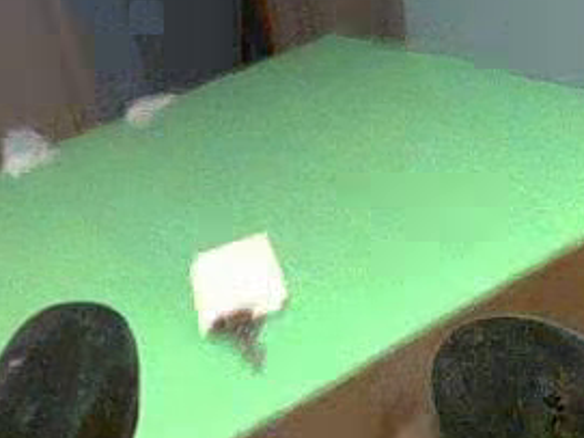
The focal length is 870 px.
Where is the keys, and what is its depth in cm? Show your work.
Pixel: (238, 285)
Opposite edges: (198, 313), (286, 296)
Size in pixels = sqrt((286 - 198)**2 + (313 - 296)**2) = 90 px
Physical size ~ 5.0 cm
Distance from the camera = focal length * physical size / size in pixels = 870 * 5.0 / 90 = 48.3 cm
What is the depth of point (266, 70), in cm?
83.1
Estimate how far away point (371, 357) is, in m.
0.439
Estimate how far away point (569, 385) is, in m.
0.078
